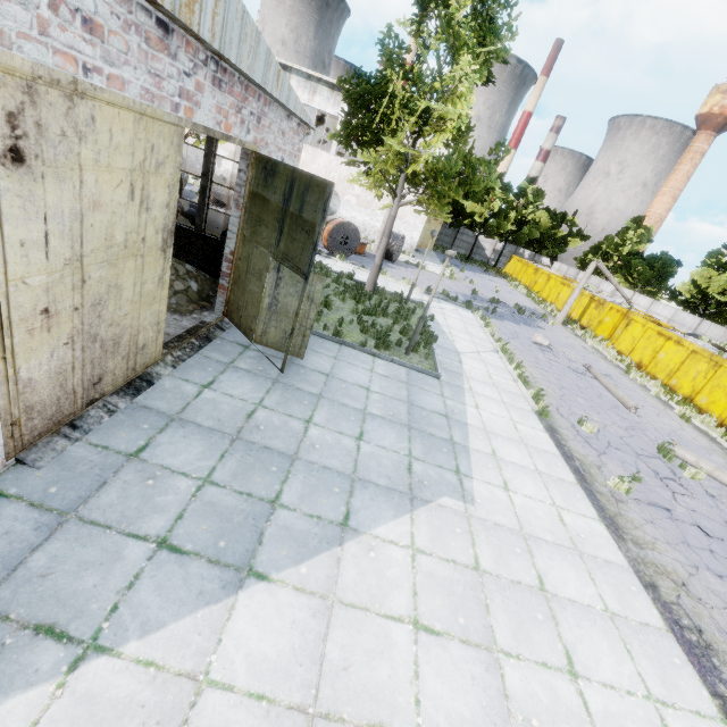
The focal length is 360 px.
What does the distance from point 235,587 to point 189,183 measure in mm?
30896

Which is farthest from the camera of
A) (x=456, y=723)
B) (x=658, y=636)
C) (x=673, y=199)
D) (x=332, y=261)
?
(x=673, y=199)

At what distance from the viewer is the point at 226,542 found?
168 inches

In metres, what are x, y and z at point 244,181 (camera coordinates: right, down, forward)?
(-2.59, -3.98, 7.93)

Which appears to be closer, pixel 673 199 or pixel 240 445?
pixel 240 445

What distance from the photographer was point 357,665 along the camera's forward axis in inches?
142

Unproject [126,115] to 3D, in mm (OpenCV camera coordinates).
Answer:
(-2678, -2806, 4109)

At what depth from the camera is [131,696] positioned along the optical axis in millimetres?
2912

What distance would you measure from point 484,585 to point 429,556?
31.4 inches

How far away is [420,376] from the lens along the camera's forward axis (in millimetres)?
10297

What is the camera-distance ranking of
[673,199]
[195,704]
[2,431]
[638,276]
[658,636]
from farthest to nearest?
[673,199] → [638,276] → [658,636] → [2,431] → [195,704]

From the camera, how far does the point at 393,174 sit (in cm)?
1470

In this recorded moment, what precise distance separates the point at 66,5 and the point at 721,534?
44.3 ft

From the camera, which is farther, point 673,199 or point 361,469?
point 673,199

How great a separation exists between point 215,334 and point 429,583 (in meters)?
6.71

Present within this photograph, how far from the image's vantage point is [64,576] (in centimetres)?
346

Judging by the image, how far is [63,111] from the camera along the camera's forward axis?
339cm

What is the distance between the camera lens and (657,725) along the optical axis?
406 centimetres

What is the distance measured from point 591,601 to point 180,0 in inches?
363

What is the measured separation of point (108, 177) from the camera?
4.16 m

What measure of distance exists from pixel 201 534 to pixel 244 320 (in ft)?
17.6

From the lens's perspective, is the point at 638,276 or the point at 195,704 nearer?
the point at 195,704

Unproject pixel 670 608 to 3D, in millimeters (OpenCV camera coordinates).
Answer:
(4801, 3825, 5680)
